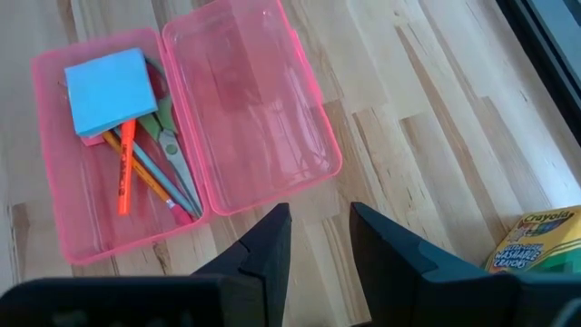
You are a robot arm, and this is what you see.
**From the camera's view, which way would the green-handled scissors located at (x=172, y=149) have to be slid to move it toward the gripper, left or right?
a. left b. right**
b

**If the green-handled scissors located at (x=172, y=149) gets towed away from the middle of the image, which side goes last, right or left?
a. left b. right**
b

